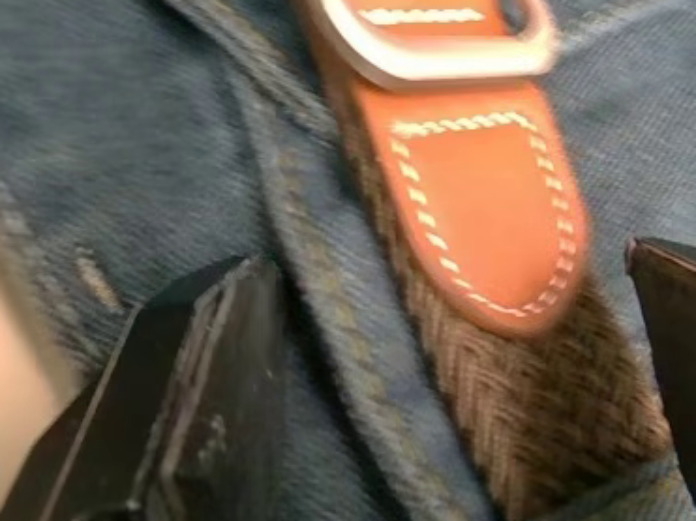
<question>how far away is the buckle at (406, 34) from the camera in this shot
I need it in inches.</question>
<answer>4.0</answer>
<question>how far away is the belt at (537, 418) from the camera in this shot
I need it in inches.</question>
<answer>3.6</answer>
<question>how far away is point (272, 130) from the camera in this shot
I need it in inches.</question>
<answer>4.1</answer>
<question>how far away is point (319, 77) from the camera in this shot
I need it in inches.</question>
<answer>4.2</answer>
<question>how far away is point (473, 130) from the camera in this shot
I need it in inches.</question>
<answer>4.0</answer>
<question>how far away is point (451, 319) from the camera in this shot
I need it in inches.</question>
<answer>3.7</answer>
